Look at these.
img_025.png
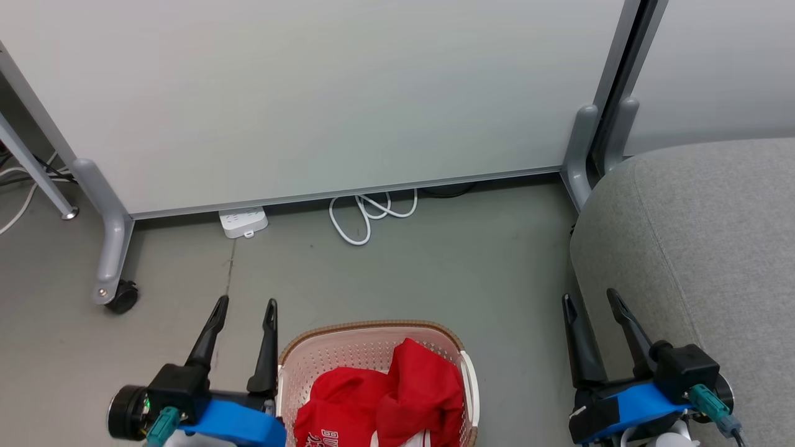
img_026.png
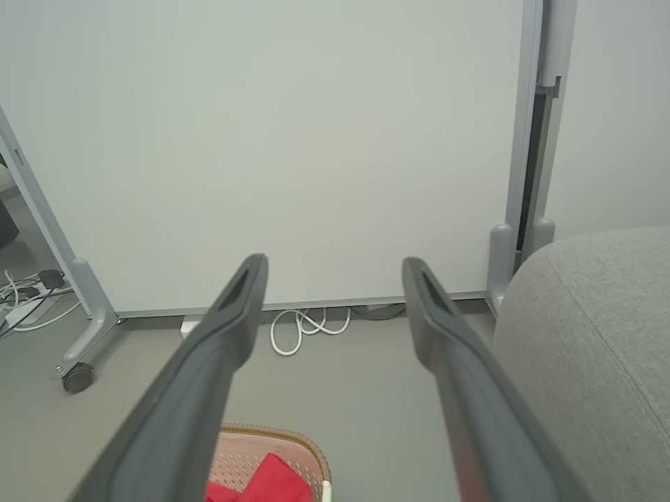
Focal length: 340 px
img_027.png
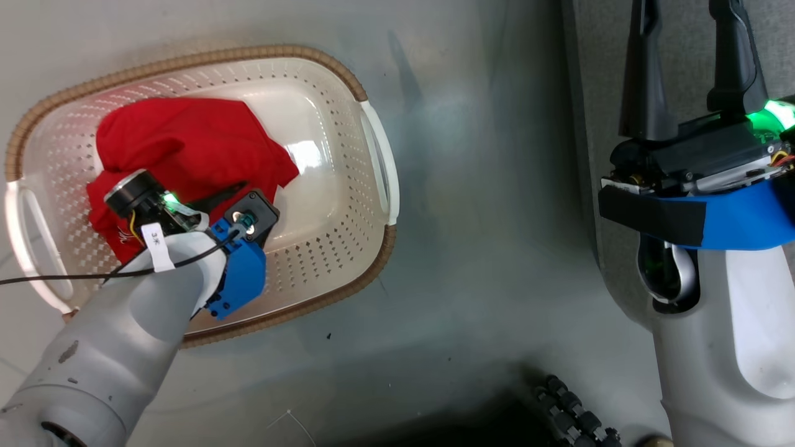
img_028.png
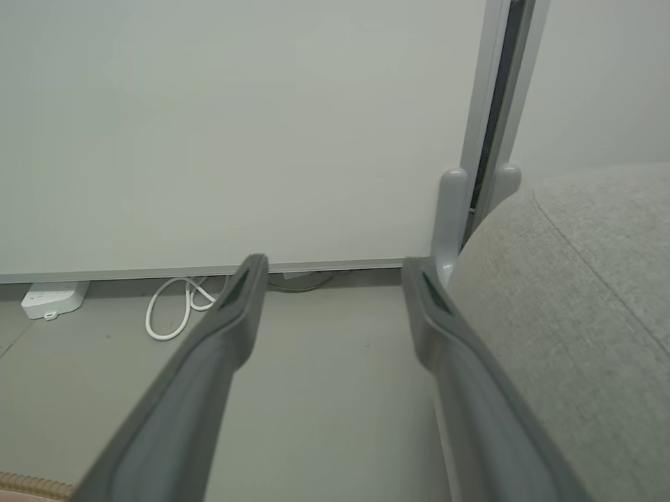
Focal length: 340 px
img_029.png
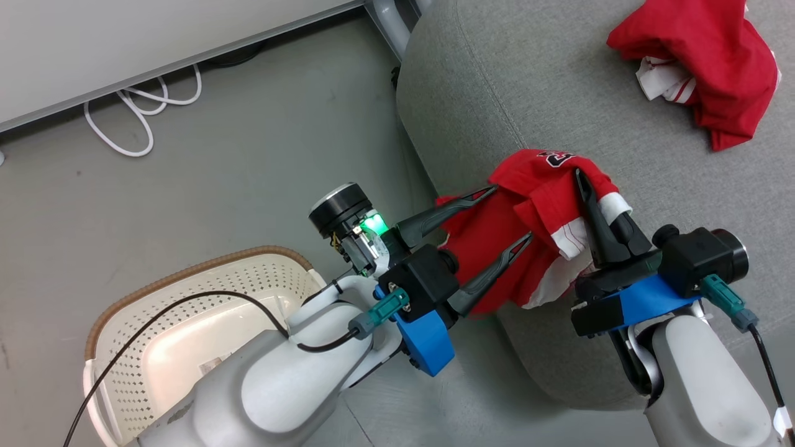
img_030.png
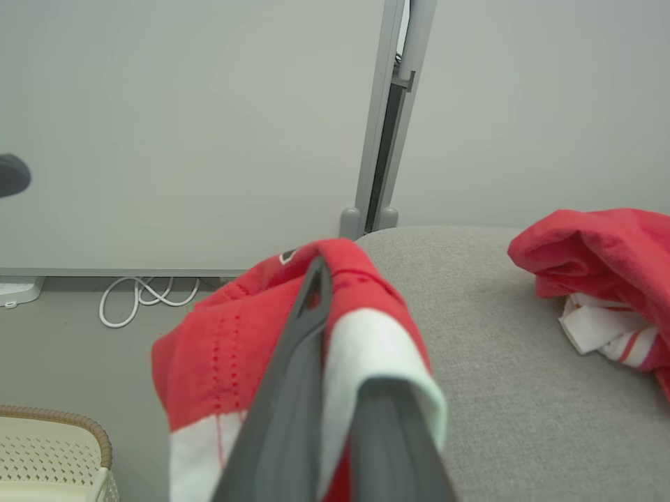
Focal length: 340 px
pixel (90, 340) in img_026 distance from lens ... 80.4 centimeters
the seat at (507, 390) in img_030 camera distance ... 23.2 centimeters
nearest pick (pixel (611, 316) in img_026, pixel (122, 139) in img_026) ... pixel (611, 316) in img_026
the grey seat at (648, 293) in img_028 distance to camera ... 14.1 centimeters
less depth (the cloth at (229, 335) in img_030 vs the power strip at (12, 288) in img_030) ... the cloth
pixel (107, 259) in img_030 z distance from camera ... 69.6 centimeters
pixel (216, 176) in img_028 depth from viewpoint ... 49.6 centimeters
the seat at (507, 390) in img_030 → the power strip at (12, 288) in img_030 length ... 92.1 centimeters
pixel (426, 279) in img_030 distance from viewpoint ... 33.7 centimeters
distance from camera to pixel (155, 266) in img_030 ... 71.9 centimeters
